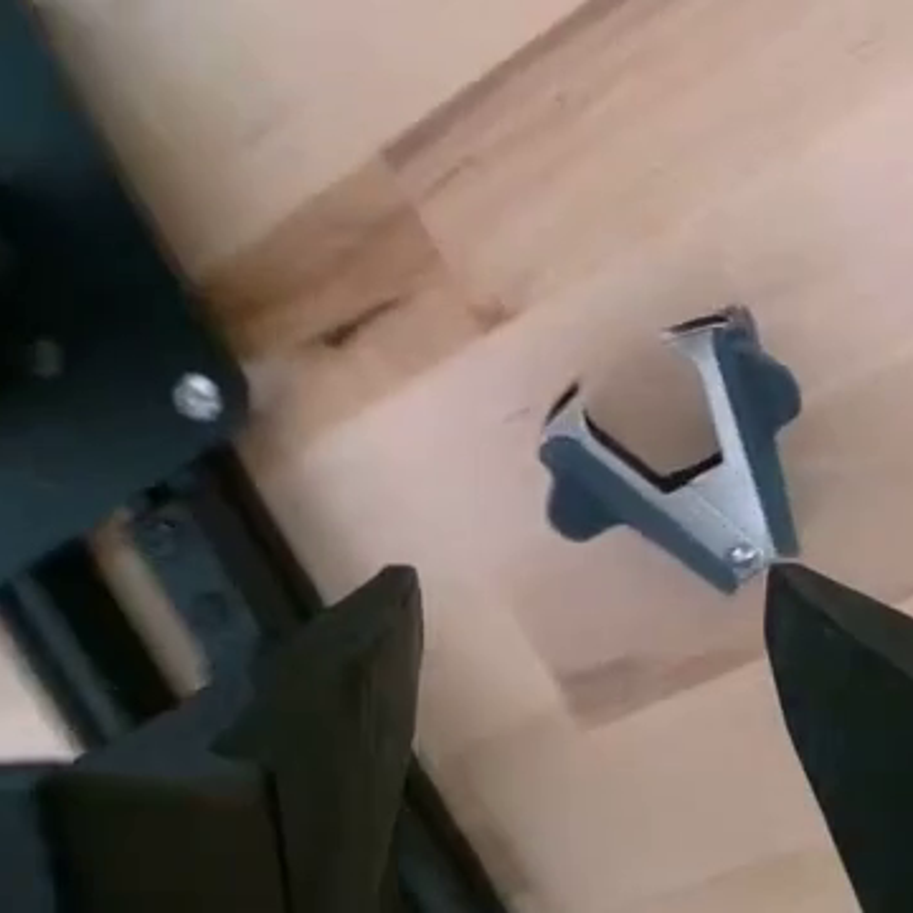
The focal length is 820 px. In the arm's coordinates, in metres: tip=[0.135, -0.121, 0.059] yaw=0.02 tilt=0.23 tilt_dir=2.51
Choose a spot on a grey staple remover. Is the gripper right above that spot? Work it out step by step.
Grey staple remover: pixel (741, 470)
Where the gripper would land: (629, 506)
Gap right in the image ≈ 0.021 m
Gap up in the image ≈ 0.008 m
Image right, in the arm's axes = (cos(yaw), sin(yaw)) = (cos(0.02), sin(0.02)) = (1.000, 0.020)
Image up, in the arm's axes = (-sin(yaw), cos(yaw)) = (-0.020, 1.000)
Move = gap right · image right + gap up · image up = 0.021 · (1.000, 0.020) + 0.008 · (-0.020, 1.000) = (0.021, 0.008) m
New position = tip + move = (0.135, -0.121) + (0.021, 0.008) = (0.156, -0.113) m
Distance to move = √(0.021² + 0.008²) = 0.022 m
Lined up (within 0.02 m)? 0.022 ≥ 0.02, so no
